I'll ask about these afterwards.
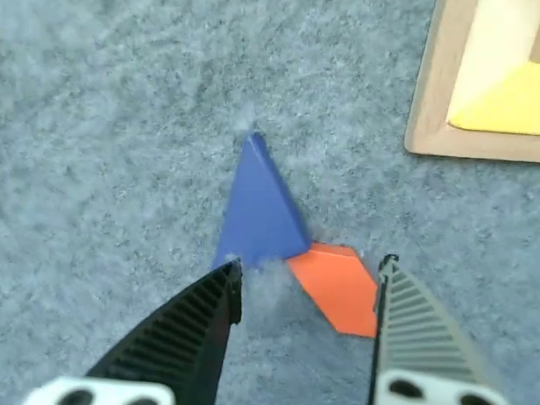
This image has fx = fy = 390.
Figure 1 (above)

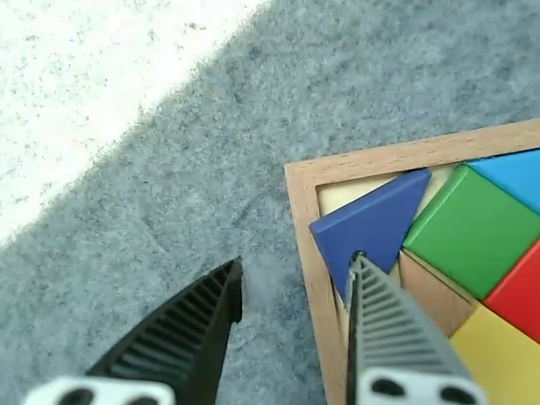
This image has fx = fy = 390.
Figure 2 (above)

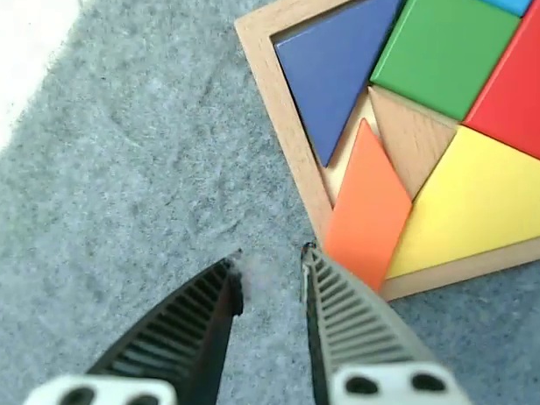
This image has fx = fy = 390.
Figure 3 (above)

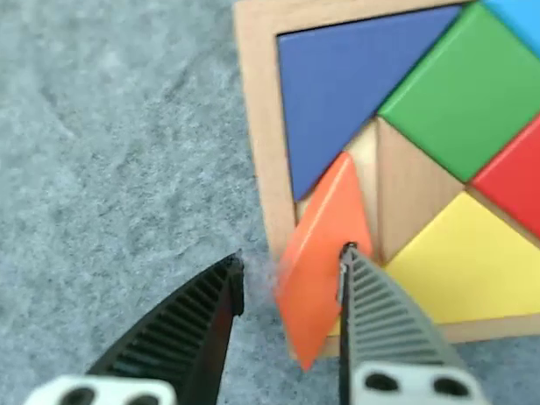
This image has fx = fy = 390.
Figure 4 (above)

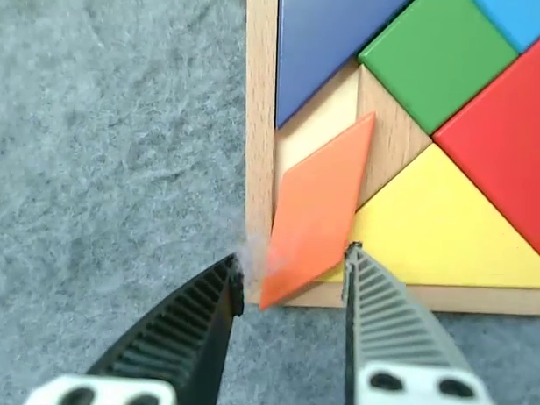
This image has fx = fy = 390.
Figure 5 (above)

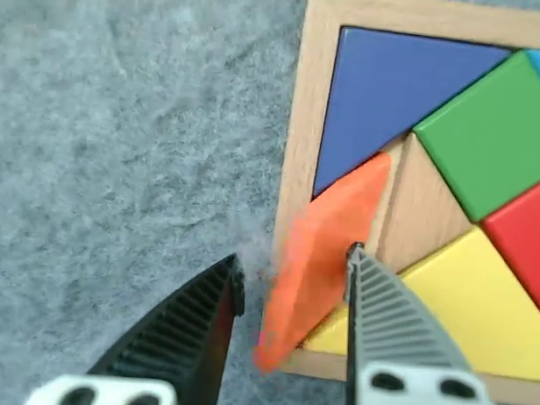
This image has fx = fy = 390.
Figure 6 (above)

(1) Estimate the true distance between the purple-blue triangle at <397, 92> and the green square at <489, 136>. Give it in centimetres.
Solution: 2.9 centimetres
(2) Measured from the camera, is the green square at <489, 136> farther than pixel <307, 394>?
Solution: No
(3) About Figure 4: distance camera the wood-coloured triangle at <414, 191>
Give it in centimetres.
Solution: 12.0 centimetres
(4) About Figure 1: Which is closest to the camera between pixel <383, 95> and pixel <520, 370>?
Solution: Pixel <383, 95>
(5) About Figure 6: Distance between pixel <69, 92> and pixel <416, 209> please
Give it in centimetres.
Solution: 11.5 centimetres
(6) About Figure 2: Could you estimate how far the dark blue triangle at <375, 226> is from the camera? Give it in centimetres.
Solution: 14.1 centimetres
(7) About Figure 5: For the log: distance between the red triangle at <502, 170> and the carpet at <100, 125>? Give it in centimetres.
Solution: 14.1 centimetres
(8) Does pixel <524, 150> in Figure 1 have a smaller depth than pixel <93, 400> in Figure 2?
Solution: No
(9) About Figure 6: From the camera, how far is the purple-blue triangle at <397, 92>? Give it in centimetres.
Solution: 11.5 centimetres
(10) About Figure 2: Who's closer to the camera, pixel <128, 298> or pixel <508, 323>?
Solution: Pixel <508, 323>
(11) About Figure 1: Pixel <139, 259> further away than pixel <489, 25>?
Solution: Yes
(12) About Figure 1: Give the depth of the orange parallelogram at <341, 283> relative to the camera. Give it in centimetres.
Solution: 15.9 centimetres
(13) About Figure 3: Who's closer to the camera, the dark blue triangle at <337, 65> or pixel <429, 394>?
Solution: Pixel <429, 394>
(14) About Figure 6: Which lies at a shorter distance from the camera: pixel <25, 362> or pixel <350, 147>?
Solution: Pixel <350, 147>
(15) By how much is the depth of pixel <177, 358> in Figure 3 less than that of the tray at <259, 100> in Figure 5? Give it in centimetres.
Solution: 4.8 centimetres
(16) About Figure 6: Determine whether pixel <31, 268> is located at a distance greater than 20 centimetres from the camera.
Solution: No
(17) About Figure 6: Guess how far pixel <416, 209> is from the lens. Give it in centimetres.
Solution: 12.5 centimetres
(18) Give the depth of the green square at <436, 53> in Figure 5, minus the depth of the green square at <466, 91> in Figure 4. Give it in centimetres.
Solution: 2.0 centimetres
